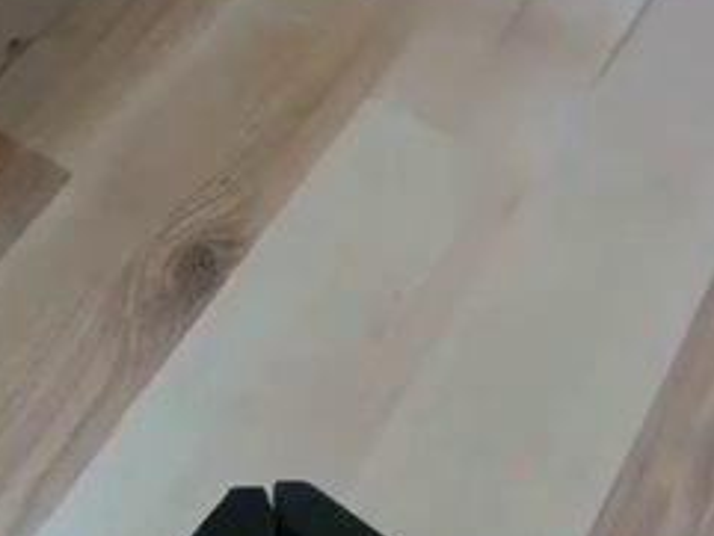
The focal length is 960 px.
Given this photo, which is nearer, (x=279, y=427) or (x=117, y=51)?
(x=279, y=427)

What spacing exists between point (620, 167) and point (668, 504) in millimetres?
80

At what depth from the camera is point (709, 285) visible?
0.733 ft

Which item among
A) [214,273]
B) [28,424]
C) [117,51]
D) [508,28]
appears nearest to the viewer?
[28,424]

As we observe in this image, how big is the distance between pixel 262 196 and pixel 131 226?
0.030 m

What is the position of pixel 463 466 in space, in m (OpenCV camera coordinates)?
(0.020, 0.039, 0.191)

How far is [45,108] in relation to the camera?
22.0 cm

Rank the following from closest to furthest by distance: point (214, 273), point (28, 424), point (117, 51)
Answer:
point (28, 424), point (214, 273), point (117, 51)

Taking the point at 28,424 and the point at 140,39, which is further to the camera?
the point at 140,39

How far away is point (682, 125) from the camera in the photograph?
0.247 metres

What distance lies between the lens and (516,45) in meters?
0.253

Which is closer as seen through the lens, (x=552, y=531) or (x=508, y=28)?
(x=552, y=531)

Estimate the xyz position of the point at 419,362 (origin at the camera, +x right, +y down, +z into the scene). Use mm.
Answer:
(12, 20, 201)

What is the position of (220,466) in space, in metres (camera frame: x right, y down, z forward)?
(-0.027, 0.038, 0.182)

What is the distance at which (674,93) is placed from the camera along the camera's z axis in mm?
252

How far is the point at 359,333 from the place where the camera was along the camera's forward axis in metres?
0.203

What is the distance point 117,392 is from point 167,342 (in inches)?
0.60

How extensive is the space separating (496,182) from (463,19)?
0.050 meters

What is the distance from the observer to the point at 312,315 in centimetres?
20.3

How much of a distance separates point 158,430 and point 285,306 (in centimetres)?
3.9

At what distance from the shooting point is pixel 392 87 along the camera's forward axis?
0.239 m

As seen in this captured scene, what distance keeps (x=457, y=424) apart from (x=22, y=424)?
8.6 cm

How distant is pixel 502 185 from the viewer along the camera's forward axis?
229 millimetres
